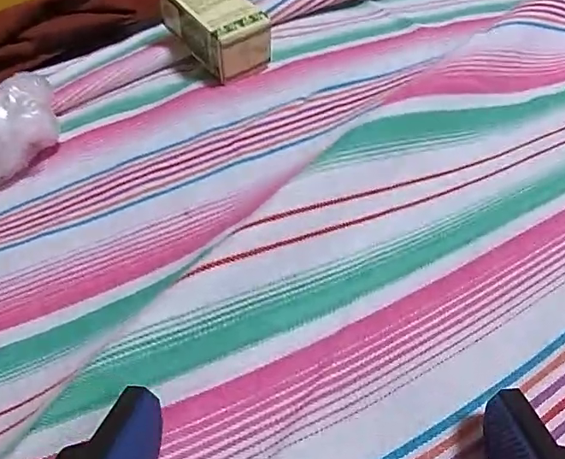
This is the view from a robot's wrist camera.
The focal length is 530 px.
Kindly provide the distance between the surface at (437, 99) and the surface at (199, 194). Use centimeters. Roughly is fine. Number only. 11
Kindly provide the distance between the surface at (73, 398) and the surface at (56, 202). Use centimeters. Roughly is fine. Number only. 10
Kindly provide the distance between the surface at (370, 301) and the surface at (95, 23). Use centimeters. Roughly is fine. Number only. 27
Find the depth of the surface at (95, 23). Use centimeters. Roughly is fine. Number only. 31
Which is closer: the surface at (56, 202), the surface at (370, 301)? surface at (370, 301)
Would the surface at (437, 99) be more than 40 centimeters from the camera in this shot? no
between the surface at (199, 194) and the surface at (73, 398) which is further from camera surface at (199, 194)
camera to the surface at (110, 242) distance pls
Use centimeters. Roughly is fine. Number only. 18
